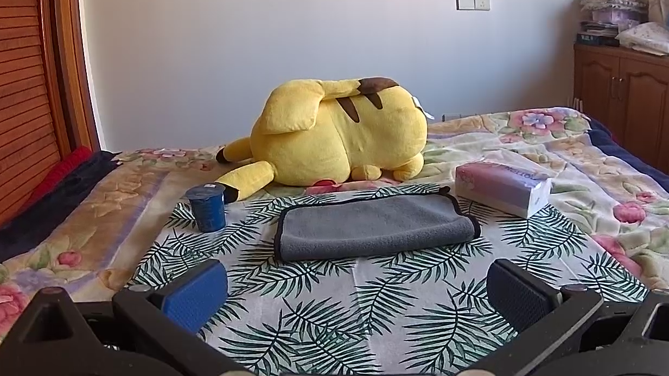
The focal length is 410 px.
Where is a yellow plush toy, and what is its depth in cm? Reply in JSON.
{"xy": [333, 138], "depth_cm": 84.9}
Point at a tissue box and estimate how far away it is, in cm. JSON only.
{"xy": [502, 187], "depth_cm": 64.8}
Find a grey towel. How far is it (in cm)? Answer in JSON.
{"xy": [374, 227], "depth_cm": 61.9}
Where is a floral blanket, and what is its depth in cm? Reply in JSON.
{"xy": [654, 227], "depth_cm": 57.4}
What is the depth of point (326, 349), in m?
0.39
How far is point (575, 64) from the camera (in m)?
1.89
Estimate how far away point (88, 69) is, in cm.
165.9
